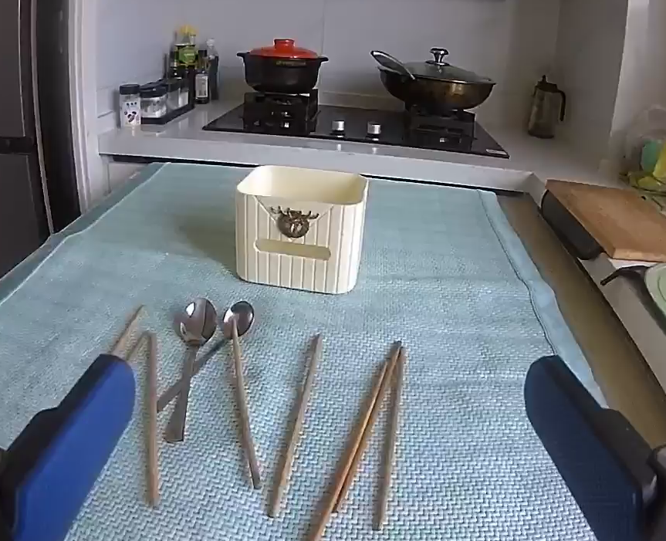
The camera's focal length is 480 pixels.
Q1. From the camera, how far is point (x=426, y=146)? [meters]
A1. 1.085 m

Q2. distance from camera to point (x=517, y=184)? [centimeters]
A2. 98.9 cm

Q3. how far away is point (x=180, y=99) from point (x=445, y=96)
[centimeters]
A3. 74.3 cm

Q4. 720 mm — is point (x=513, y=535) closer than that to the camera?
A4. Yes

